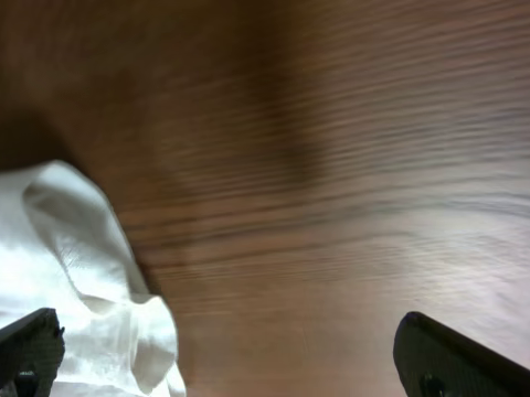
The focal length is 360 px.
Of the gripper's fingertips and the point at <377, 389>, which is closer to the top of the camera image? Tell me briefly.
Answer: The gripper's fingertips are closer to the top edge than the point at <377, 389>.
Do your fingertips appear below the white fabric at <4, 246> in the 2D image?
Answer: Yes.
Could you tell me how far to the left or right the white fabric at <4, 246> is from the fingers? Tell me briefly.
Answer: Probably 0.089 metres to the left.
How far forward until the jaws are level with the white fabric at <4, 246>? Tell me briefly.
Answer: About 0.048 metres.
